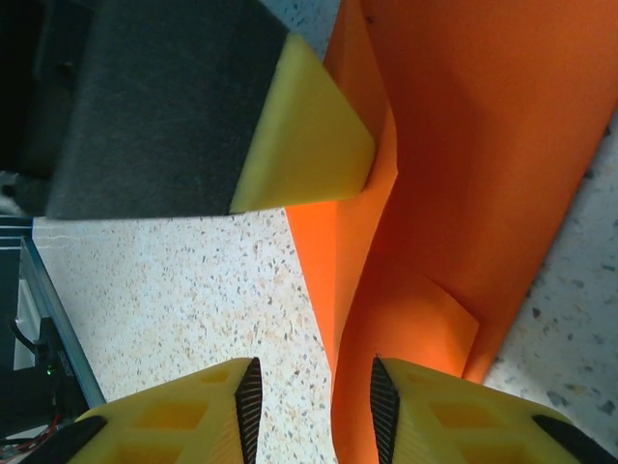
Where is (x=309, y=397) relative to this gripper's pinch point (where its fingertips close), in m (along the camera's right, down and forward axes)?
(-0.002, 0.031, 0.059)

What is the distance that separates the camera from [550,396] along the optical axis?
9.3 cm

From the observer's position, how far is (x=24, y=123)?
0.247ft

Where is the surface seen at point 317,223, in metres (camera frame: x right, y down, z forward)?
(0.003, -0.005, 0.146)

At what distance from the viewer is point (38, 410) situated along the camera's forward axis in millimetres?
372

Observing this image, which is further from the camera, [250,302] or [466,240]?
[250,302]

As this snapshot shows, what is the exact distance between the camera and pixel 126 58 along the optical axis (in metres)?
0.06

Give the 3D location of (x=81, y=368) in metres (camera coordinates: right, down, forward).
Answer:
(-0.230, 0.134, 0.377)

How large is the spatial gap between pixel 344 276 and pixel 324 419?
62mm

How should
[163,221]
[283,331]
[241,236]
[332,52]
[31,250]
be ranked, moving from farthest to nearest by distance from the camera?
1. [31,250]
2. [163,221]
3. [241,236]
4. [283,331]
5. [332,52]

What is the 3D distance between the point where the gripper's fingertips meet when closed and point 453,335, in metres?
0.04

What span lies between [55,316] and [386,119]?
0.48 meters

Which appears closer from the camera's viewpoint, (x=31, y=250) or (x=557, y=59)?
(x=557, y=59)

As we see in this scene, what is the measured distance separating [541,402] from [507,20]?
98 millimetres

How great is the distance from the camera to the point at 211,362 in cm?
20.4

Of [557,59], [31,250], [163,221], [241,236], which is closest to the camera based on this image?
[557,59]

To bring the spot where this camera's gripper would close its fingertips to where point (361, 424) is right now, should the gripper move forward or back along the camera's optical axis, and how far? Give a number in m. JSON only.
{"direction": "forward", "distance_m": 0.035}

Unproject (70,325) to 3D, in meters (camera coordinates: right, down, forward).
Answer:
(-0.263, 0.098, 0.411)

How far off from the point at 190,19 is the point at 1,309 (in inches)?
30.64

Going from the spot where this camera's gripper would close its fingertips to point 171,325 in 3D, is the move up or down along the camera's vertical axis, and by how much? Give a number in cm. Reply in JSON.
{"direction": "down", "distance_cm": 2.2}

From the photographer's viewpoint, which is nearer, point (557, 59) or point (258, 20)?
point (258, 20)

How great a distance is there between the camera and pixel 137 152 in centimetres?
6.7

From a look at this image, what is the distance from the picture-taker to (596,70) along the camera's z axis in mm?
85

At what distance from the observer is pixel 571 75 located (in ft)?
0.29

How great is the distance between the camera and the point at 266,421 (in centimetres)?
16.7

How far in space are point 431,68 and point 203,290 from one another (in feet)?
0.52
